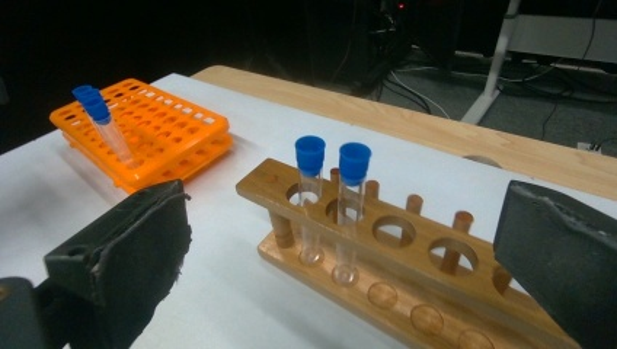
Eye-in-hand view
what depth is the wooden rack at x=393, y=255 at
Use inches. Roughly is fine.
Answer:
Roughly 6in.
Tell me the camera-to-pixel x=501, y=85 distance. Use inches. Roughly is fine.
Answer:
Roughly 65in.
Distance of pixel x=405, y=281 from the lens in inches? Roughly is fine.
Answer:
Roughly 9in.
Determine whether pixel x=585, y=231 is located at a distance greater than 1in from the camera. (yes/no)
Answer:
Yes.
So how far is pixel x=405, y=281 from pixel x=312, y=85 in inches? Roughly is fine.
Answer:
Roughly 59in.
